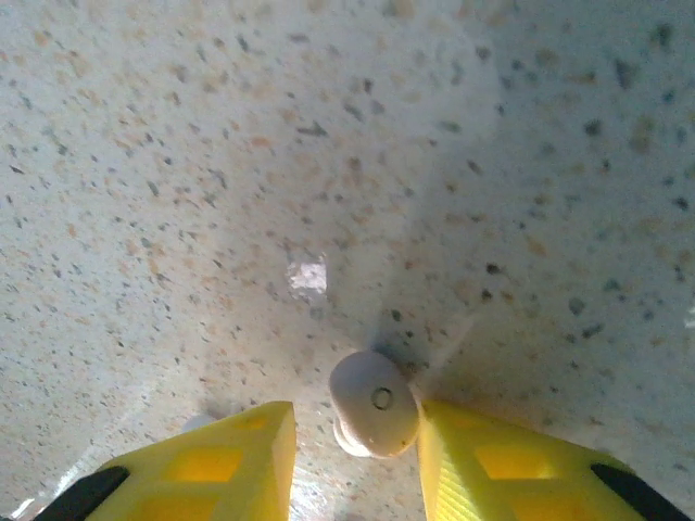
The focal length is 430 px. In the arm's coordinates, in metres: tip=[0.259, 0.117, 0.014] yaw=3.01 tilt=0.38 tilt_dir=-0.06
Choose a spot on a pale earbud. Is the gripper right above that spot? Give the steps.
Pale earbud: pixel (375, 403)
Where the gripper would land: (355, 422)
Gap right in the image ~ 0.006 m
Gap up in the image ~ 0.013 m
Image right, in the arm's axes = (cos(yaw), sin(yaw)) = (cos(3.01), sin(3.01)) = (-0.991, 0.131)
Image up, in the arm's axes = (-sin(yaw), cos(yaw)) = (-0.131, -0.991)
Move = gap right * image right + gap up * image up = 0.006 * (-0.991, 0.131) + 0.013 * (-0.131, -0.991) = (-0.008, -0.012) m
New position = tip + move = (0.259, 0.117) + (-0.008, -0.012) = (0.251, 0.105) m
Distance to move = sqrt((-0.008)**2 + (-0.012)**2) = 0.014 m
Lined up (within 0.02 m)? 0.014 < 0.02, so yes
